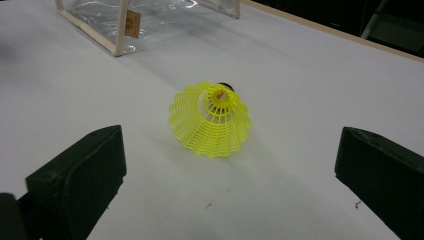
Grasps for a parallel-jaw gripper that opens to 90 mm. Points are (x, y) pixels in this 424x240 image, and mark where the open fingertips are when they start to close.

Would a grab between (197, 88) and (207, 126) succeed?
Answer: Yes

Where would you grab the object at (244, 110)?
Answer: [[158, 116], [254, 121]]

